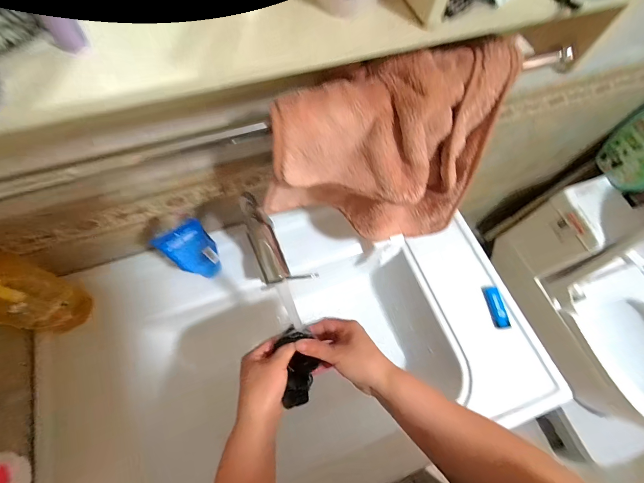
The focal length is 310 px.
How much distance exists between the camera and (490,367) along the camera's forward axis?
579mm

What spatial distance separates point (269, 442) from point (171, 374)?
1.028 ft

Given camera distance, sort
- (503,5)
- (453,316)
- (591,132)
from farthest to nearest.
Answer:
1. (591,132)
2. (453,316)
3. (503,5)

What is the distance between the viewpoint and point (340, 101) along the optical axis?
0.935 ft

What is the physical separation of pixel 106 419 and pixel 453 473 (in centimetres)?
52.6

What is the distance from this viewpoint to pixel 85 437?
486 millimetres

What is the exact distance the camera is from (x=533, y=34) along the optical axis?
40.6 centimetres

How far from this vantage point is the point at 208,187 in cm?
46.7

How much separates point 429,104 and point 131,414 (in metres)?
0.645

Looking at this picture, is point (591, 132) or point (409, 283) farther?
point (591, 132)

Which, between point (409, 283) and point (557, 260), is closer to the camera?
point (409, 283)

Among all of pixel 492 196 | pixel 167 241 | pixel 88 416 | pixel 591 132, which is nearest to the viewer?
pixel 167 241

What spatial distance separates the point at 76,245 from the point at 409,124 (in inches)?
19.99

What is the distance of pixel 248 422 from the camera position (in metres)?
0.345

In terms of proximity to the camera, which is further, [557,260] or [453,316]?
[557,260]

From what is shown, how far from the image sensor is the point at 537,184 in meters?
1.041

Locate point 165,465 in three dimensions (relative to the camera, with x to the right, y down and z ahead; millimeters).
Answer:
(-265, 381, 530)

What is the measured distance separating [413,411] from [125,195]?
0.448m

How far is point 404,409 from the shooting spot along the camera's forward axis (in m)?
0.346

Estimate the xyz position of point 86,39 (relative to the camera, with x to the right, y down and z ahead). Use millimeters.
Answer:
(-162, -139, 215)

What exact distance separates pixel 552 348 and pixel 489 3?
3.960ft

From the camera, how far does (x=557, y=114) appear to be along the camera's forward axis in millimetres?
697

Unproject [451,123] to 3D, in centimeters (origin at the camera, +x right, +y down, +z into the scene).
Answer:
(13.6, -12.5, 32.9)
